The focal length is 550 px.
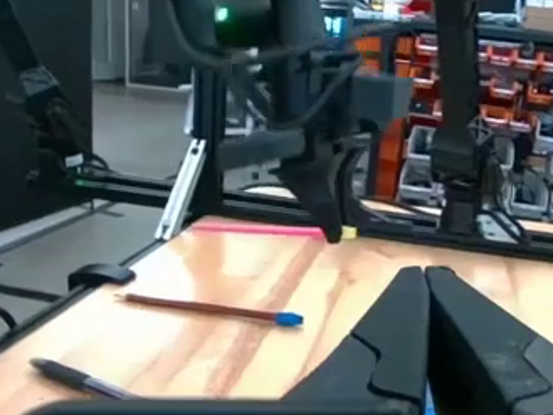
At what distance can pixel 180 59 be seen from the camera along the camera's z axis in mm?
367

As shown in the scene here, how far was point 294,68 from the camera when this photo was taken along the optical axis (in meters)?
0.392

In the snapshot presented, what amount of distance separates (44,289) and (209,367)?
6.476 feet

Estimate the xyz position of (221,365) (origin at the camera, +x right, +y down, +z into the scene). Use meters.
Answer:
(-0.041, 0.123, 0.441)

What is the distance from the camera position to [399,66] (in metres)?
2.377

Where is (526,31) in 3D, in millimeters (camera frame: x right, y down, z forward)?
(939, -667, 1908)

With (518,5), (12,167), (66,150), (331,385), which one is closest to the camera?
(331,385)

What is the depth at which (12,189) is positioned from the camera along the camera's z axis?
2693 mm

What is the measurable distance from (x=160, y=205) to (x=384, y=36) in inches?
74.45

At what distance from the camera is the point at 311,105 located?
39.5 cm

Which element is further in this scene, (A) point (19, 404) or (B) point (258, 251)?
(B) point (258, 251)

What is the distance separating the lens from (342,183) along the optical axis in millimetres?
427

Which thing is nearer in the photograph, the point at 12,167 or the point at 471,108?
the point at 471,108

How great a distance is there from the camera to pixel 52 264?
8.019ft

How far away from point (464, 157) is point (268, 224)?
27.9 cm

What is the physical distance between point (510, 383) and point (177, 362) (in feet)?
1.356

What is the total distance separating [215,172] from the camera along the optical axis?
2.531ft

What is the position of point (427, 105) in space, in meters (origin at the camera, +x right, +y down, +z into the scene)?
(0.654, -0.444, 2.277)

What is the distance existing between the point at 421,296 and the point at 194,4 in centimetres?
30.1

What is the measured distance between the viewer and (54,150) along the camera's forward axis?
2.766ft

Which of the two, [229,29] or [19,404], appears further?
[19,404]

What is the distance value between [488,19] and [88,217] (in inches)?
86.59

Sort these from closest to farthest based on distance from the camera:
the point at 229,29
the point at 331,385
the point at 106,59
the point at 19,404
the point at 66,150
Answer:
the point at 331,385
the point at 229,29
the point at 19,404
the point at 66,150
the point at 106,59
